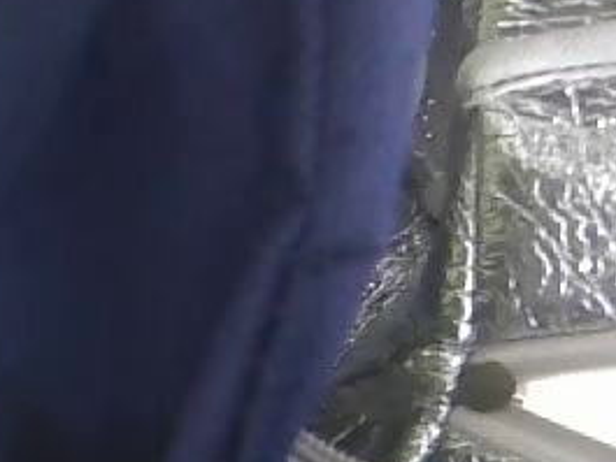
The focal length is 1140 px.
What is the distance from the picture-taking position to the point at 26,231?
0.128 m

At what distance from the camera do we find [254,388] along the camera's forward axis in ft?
0.361

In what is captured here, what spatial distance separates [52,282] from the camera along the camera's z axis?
0.128 meters

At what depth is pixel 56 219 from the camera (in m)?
0.128

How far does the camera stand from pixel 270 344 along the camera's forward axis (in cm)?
11.1
